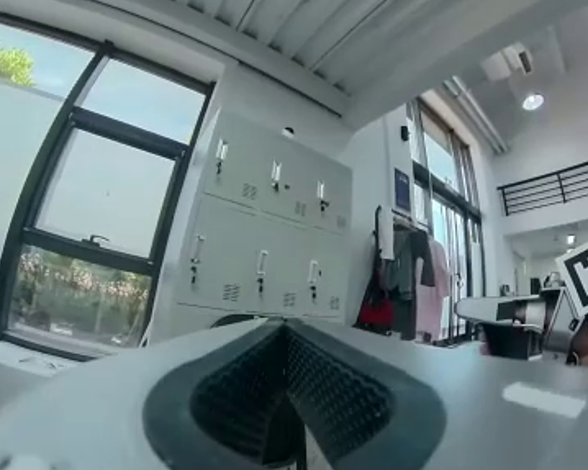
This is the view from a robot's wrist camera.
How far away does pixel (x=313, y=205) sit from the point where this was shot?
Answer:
4.2 feet
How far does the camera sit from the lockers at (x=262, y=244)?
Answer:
3.6 feet
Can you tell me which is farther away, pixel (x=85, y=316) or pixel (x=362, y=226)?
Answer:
Pixel (x=362, y=226)
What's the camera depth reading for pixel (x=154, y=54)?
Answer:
4.8 feet
